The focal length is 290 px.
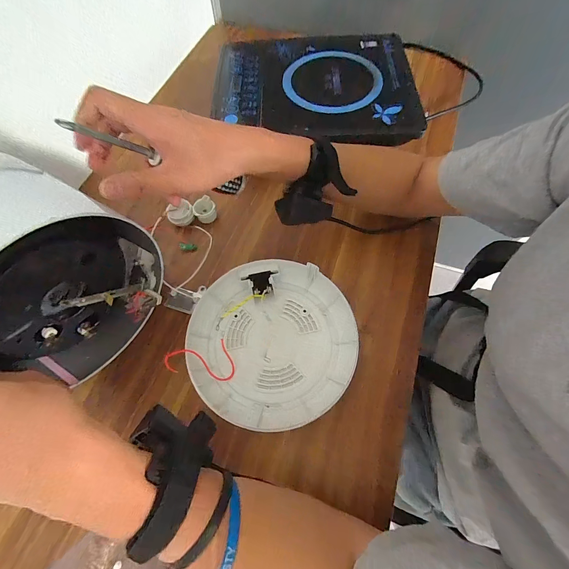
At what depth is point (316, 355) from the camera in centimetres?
36.5

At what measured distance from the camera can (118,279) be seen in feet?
1.172

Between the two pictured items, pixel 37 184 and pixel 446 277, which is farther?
pixel 446 277

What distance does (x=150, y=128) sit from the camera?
24.3 centimetres

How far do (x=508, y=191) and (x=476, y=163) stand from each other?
44 mm

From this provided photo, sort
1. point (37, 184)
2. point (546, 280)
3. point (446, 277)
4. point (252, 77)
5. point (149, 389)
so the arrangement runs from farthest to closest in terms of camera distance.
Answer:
1. point (446, 277)
2. point (252, 77)
3. point (149, 389)
4. point (37, 184)
5. point (546, 280)

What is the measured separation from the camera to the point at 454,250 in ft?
3.751

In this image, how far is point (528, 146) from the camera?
255mm

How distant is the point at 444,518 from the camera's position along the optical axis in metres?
0.455

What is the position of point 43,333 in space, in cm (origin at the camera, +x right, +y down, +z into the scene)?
(-25.1, 5.1, 30.3)

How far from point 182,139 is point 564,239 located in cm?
33.1

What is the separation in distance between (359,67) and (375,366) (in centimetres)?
53.3

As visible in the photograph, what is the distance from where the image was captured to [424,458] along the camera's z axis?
1.401ft

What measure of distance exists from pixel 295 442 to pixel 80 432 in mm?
206

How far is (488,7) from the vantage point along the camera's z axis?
0.557 m

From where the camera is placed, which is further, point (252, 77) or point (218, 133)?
point (252, 77)

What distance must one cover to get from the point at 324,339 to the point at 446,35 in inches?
28.44

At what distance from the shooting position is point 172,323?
0.405m

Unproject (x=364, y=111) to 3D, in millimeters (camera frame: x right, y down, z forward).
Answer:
(130, -282, 473)

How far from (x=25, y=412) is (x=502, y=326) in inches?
16.76

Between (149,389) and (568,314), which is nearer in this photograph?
(568,314)

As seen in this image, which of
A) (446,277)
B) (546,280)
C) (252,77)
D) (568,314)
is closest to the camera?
(568,314)

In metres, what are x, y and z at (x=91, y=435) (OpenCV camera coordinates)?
(-0.125, 0.098, 0.188)
